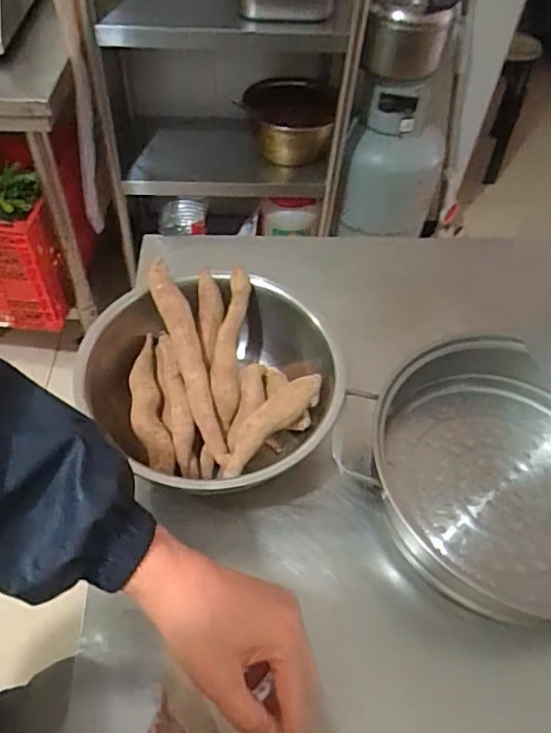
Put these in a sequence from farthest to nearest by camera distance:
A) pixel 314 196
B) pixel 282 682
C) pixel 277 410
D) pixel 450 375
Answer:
pixel 314 196 > pixel 450 375 > pixel 277 410 > pixel 282 682

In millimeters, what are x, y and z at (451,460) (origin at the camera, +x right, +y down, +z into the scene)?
(176, 94, 579)

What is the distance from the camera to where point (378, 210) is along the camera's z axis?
1518 millimetres

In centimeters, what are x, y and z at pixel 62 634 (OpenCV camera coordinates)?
(-43.1, 54.1, 116.1)

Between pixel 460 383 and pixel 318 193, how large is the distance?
0.922 metres

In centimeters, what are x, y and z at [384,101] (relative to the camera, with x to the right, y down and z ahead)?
(26.0, -63.7, 135.3)

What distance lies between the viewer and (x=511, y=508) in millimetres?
552

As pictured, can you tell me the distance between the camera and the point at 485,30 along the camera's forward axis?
1270mm

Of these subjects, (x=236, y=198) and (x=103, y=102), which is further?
(x=236, y=198)

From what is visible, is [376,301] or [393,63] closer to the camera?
[376,301]

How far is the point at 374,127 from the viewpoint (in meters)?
1.393

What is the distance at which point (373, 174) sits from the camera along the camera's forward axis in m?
1.467

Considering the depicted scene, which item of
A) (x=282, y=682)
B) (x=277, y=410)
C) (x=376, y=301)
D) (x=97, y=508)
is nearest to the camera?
(x=97, y=508)

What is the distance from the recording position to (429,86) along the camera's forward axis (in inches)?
51.58

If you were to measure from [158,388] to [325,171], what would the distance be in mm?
970

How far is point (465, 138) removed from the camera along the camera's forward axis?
4.828ft

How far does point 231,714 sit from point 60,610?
0.995 meters

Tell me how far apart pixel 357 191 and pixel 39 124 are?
2.643ft

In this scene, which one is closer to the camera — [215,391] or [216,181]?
[215,391]

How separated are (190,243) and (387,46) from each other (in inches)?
31.17

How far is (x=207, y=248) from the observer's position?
0.772 meters

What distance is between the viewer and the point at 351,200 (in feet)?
4.965

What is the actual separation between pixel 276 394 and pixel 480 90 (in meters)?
1.202
